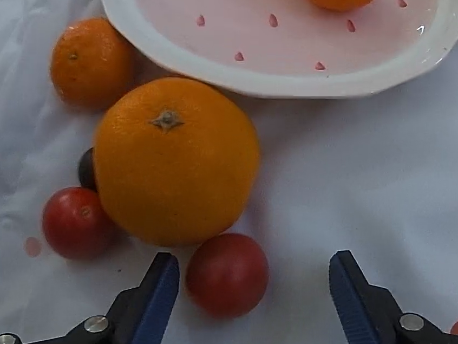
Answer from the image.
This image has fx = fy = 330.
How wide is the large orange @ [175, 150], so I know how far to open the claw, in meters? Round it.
0.06 meters wide.
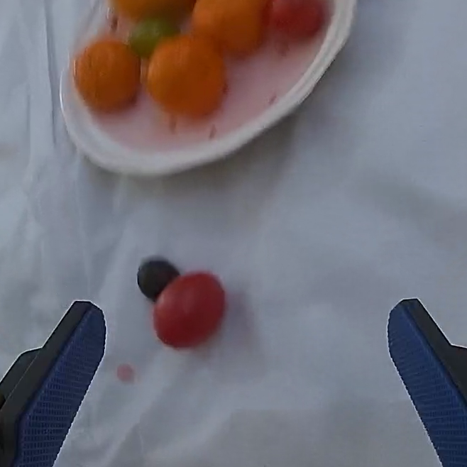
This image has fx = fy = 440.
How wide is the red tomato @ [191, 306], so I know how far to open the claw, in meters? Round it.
0.03 meters wide.
